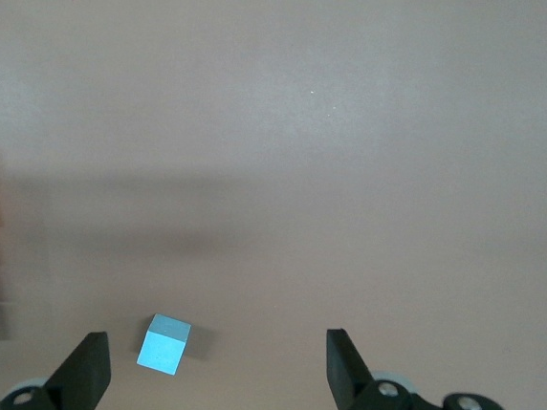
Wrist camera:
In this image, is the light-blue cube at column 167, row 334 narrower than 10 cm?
yes
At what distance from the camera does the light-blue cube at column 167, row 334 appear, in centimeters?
56.5
